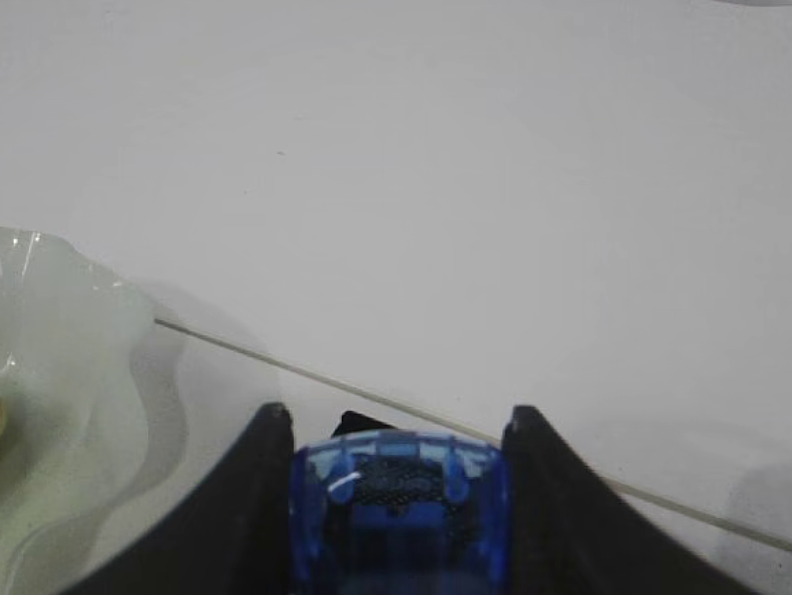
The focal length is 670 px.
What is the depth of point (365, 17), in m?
0.63
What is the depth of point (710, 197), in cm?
42.8
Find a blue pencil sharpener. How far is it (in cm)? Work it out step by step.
Position in the image: (402, 513)
Edge pixels: (291, 533), (508, 533)
Span in pixels = 508 - 291 = 217 px
Actual span ≈ 3.2 cm
Depth = focal length * actual span / span in pixels = 670 * 3.2 / 217 = 9.9 cm
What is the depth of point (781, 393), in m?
0.32
